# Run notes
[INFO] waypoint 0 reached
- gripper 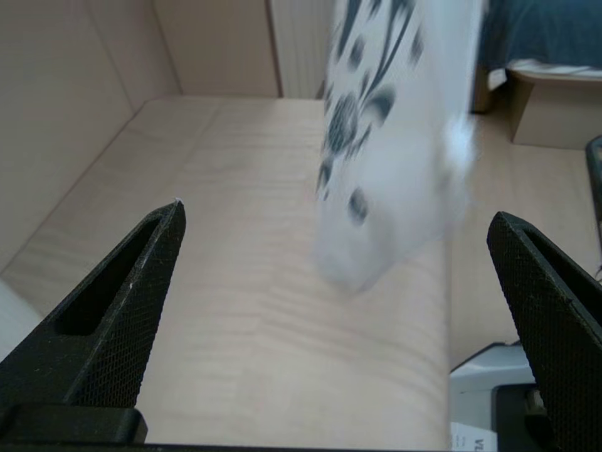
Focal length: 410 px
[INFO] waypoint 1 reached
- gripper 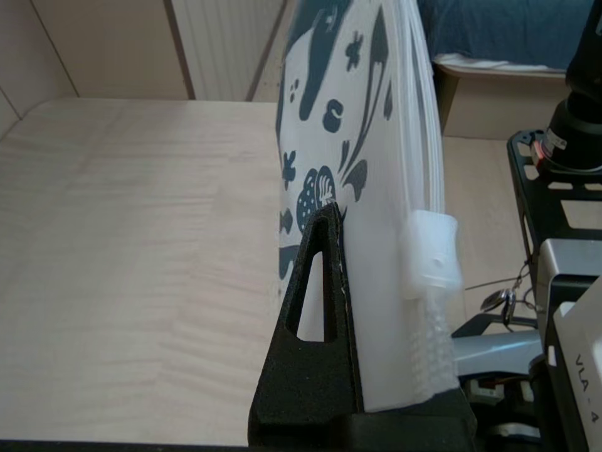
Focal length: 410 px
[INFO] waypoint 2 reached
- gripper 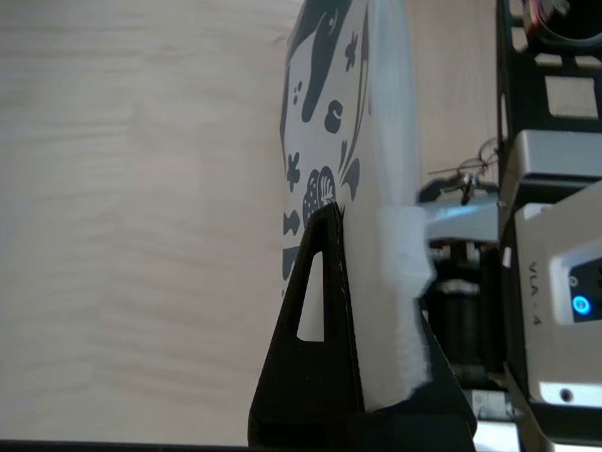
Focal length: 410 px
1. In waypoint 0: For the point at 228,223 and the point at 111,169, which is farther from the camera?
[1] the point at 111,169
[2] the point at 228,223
[1]
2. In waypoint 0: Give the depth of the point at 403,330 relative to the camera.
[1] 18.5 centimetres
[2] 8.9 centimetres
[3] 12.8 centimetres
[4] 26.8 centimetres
[4]
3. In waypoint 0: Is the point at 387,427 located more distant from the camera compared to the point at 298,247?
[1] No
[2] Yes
[1]
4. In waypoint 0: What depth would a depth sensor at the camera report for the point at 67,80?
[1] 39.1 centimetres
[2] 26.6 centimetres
[1]
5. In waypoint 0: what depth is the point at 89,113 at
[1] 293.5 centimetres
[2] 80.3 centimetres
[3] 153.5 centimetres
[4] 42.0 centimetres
[4]
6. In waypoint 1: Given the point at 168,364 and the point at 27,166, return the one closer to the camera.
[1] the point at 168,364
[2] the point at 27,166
[1]
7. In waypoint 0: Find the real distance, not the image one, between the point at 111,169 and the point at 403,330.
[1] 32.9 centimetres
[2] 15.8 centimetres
[1]
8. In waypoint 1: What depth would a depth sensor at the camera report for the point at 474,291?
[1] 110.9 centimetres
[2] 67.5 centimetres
[1]
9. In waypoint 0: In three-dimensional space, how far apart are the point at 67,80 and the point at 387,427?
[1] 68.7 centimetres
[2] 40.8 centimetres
[2]
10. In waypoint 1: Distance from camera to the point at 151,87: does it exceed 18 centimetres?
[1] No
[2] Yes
[2]
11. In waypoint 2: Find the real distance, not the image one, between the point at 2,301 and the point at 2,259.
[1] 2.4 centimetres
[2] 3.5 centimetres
[1]
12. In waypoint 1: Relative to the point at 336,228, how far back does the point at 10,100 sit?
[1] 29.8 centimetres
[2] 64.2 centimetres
[1]
